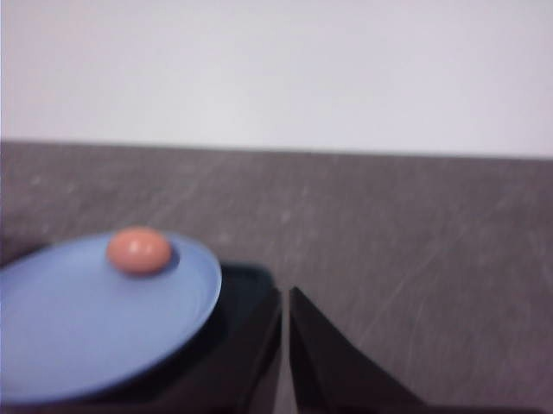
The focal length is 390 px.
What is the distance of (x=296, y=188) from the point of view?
582mm

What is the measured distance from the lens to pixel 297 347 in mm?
95

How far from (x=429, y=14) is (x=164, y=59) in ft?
1.517

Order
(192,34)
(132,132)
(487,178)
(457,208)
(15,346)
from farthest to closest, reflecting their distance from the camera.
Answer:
(132,132) → (192,34) → (487,178) → (457,208) → (15,346)

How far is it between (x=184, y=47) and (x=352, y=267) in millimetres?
526

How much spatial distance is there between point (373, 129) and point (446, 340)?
48.0 centimetres

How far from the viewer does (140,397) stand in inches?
10.18

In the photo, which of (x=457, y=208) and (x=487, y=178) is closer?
(x=457, y=208)

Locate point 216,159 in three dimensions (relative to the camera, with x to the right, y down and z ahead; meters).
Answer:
(-0.121, -0.083, 0.701)

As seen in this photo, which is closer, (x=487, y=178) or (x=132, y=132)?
(x=487, y=178)

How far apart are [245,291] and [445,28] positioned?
0.545 m

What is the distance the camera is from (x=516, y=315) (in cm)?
33.4

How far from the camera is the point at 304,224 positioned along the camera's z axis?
0.480 m

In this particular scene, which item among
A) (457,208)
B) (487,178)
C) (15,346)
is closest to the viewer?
(15,346)

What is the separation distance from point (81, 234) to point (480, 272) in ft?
1.449

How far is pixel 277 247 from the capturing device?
1.426 ft

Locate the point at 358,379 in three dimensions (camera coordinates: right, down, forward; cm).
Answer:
(1.4, 3.2, 7.3)

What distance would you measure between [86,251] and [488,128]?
2.153ft

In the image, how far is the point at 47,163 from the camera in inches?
27.10

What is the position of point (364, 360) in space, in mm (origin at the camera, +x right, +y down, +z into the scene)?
(16, 32, 80)

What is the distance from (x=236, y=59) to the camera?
700 millimetres

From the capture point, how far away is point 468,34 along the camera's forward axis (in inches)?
24.89
